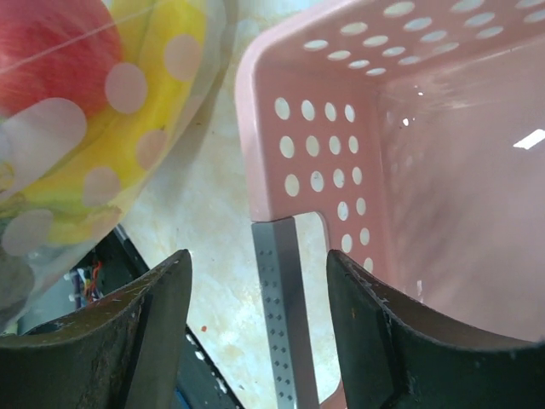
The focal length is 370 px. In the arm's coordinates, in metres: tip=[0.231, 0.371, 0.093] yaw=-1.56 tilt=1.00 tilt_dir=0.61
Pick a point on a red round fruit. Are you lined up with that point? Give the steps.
Red round fruit: at (31, 50)
Going straight down, the gripper lands at: (352, 234)
Gap right in the picture ≈ -0.089 m
Gap up in the picture ≈ 0.087 m
Picture right, in the arm's axes = (cos(yaw), sin(yaw)) = (cos(-1.56), sin(-1.56)) = (0.011, -1.000)
Picture up, in the arm's axes = (-sin(yaw), cos(yaw)) = (1.000, 0.011)
Move = gap right × picture right + gap up × picture up = -0.089 × (0.011, -1.000) + 0.087 × (1.000, 0.011) = (0.086, 0.090) m
Goal = tip + move = (0.231, 0.371) + (0.086, 0.090) = (0.317, 0.461) m
Length of the move = √(0.086² + 0.090²) = 0.124 m
Lined up (within 0.02 m)? 0.124 ≥ 0.02, so no
